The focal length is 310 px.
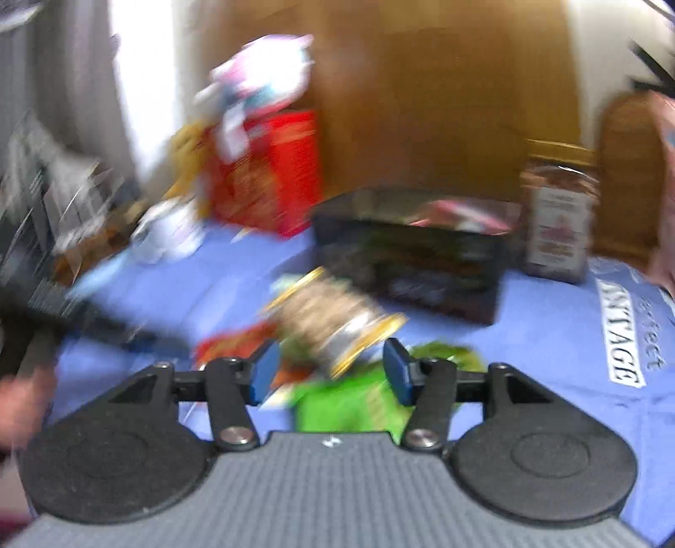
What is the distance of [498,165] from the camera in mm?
357

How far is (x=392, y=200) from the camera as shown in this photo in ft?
1.20

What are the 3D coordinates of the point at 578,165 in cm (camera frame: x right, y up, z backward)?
(25.0, 10.5, -22.7)

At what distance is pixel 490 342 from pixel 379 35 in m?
0.42

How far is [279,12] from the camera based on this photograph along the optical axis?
40.7 cm

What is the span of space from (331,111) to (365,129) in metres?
0.07

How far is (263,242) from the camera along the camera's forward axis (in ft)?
1.54

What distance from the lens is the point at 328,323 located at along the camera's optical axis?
203 millimetres

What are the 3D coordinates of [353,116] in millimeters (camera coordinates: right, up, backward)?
(39, 241, -448)

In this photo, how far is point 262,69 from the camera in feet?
1.21

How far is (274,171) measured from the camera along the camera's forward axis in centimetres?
42.9

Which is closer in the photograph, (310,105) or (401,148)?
(401,148)

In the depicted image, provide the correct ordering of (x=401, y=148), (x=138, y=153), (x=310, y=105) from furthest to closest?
(x=138, y=153) → (x=310, y=105) → (x=401, y=148)

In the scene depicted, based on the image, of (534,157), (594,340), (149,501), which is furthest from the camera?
(534,157)

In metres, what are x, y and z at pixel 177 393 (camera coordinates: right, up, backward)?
(-0.044, -0.036, -0.080)

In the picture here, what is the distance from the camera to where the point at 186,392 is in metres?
0.08

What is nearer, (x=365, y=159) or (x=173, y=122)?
(x=365, y=159)

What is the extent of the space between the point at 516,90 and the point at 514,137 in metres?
0.06

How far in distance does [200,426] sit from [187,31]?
81.5cm

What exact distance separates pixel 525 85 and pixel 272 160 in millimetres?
358

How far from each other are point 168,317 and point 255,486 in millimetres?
321

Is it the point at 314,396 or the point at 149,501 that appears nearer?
the point at 149,501

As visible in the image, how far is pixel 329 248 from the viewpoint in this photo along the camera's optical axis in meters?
0.30
